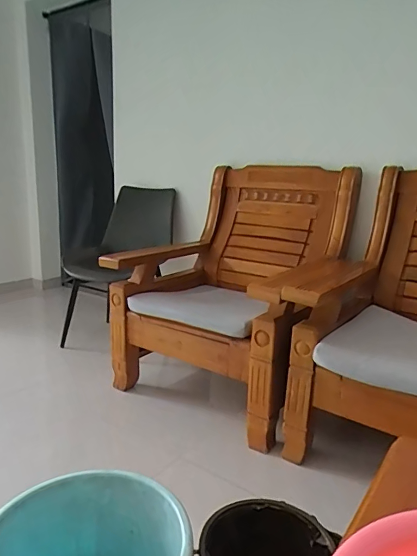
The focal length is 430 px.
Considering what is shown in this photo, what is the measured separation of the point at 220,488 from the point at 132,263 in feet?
2.925

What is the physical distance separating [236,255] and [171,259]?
1.000 feet

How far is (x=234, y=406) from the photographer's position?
2.178 m

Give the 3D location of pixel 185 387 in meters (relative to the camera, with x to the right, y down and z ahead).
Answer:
(-0.100, 0.482, 1.903)

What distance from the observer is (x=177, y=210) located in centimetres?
234.1

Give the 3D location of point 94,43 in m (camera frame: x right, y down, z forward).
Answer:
(-0.380, -0.787, 1.445)

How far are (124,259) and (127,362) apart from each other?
428 mm

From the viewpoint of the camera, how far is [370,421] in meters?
1.170

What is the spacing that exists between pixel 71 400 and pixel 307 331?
101.1cm

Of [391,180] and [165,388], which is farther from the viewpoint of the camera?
[165,388]

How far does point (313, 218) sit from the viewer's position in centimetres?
175.6

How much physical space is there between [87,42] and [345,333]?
4.003 feet

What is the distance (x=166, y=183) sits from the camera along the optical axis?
7.265 ft

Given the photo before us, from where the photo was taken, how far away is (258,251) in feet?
6.151

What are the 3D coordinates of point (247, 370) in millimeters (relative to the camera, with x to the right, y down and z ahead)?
(126, 298, 1391)

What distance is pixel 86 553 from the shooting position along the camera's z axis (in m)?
0.842

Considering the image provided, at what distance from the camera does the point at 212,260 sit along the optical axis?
2.031 meters

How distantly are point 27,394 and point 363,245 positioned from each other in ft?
4.736

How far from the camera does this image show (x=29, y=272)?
2.721 meters

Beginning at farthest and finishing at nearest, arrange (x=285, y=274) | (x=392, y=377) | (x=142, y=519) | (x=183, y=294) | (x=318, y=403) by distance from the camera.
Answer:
(x=183, y=294) → (x=285, y=274) → (x=318, y=403) → (x=392, y=377) → (x=142, y=519)

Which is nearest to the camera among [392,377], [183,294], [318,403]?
[392,377]

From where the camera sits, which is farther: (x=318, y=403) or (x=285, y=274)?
(x=285, y=274)

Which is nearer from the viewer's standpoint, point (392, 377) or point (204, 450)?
point (392, 377)
